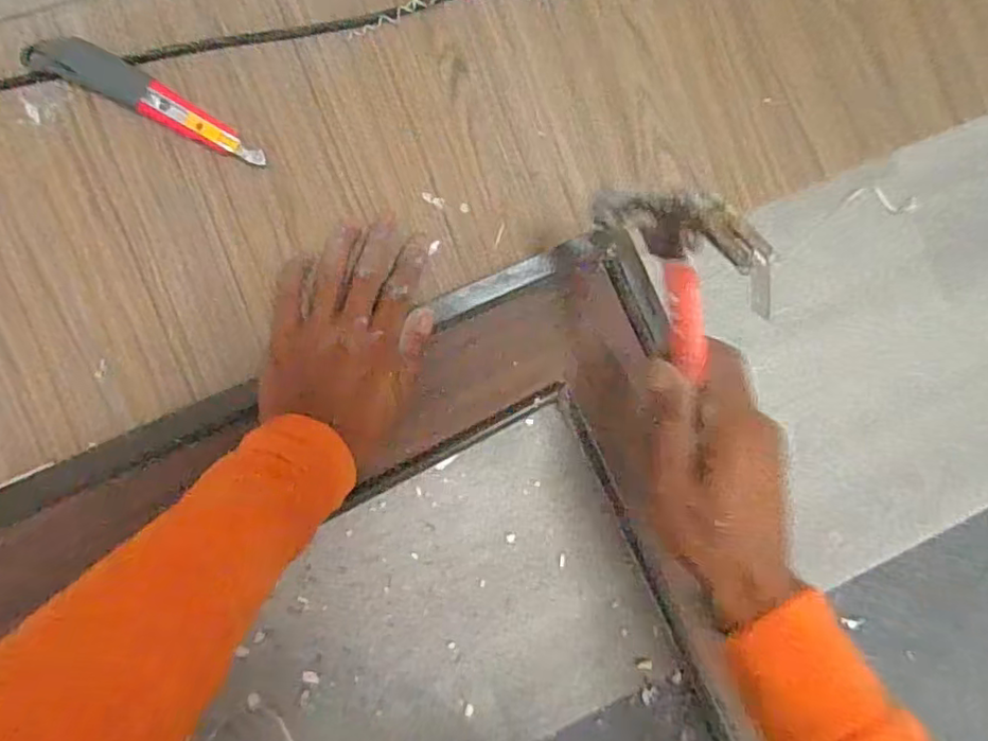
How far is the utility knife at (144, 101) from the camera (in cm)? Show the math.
Edge pixels: (21, 54), (266, 159)
Real size across the view: about 17.5 cm
Size in the image = sqrt((266 - 21)^2 + (159 - 54)^2) = 267 px
Focal length: about 640 px
Depth = focal length * real size / size in the image = 640 * 17.5 / 267 = 41.9 cm
